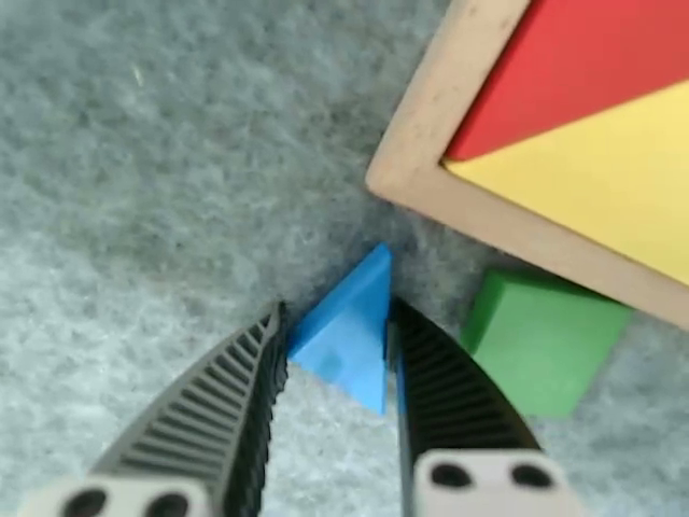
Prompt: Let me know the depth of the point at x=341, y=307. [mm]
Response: Approx. 108 millimetres.

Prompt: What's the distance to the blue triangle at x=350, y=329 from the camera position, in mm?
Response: Approx. 111 millimetres.

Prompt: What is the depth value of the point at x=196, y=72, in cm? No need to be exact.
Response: Approx. 9 centimetres.

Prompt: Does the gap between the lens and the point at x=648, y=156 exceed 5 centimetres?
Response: Yes.

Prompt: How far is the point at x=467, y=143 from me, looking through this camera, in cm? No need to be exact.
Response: Approx. 9 centimetres.

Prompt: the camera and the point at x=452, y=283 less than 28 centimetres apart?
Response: Yes.

